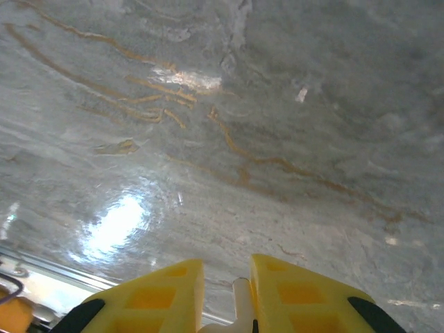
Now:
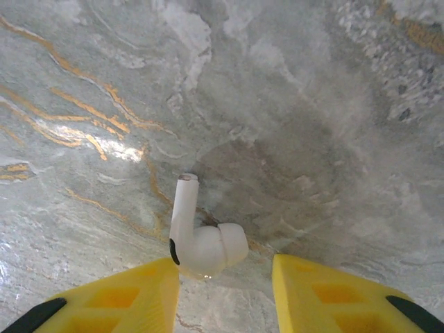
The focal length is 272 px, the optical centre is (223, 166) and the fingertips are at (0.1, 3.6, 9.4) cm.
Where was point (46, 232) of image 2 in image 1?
[161, 187]
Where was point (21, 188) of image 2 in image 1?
[134, 158]
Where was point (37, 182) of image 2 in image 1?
[143, 152]
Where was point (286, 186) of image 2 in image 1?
[369, 127]
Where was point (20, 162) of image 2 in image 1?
[127, 139]
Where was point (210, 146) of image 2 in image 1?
[274, 100]
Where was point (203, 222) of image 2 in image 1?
[284, 171]
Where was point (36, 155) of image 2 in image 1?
[135, 132]
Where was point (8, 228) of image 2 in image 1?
[137, 186]
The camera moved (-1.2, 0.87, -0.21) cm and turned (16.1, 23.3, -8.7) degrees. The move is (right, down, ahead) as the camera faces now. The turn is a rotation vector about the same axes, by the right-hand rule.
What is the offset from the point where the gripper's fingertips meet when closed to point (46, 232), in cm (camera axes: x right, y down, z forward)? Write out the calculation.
Same point in image 1: (161, 187)
Lens distortion: small
Corrected for the turn = (161, 187) rotated by (-16.1, -23.3, 8.7) degrees = (4, 260)
Disparity in x = 4 − 46 = -42 px
Pixels from centre = 4 − 223 = -219 px
Depth = (focal length × move right − pixels from centre × move ahead) ÷ disparity = (272 × (-1.2) − (-219) × (-0.21)) ÷ (-42) = (-326.4 − 45.99) ÷ (-42) = -372.39 ÷ (-42) = 8.9 cm
Right of the camera = (x − centre x) × depth ÷ focal length = (46 − 223) × 8.9 ÷ 272 = -5.8 cm
Down from the camera = (y − centre y) × depth ÷ focal length = (232 − 166) × 8.9 ÷ 272 = 2.2 cm
Offset = (right, down, depth) − fingertips = (-5.8, 2.2, 8.9) − (0.1, 3.6, 9.4) = (-5.9, -1.4, -0.5) cm
Would closing now pinch that exact spot? no
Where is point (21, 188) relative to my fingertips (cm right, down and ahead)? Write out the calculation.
Same point in image 1: (134, 158)
Lens distortion: small
Corrected for the turn = (134, 158) rotated by (-16.1, -23.3, 8.7) degrees = (-26, 217)
Disparity in x = -26 − 21 = -47 px
Pixels from centre = -26 − 223 = -249 px
Depth = (focal length × move right − pixels from centre × move ahead) ÷ disparity = (272 × (-1.2) − (-249) × (-0.21)) ÷ (-47) = (-326.4 − 52.29) ÷ (-47) = -378.69 ÷ (-47) = 8.1 cm
Right of the camera = (x − centre x) × depth ÷ focal length = (21 − 223) × 8.1 ÷ 272 = -6.0 cm
Down from the camera = (y − centre y) × depth ÷ focal length = (188 − 166) × 8.1 ÷ 272 = 0.7 cm
Offset = (right, down, depth) − fingertips = (-6.0, 0.7, 8.1) − (0.1, 3.6, 9.4) = (-6.1, -2.9, -1.3) cm
Would closing now pinch that exact spot? no
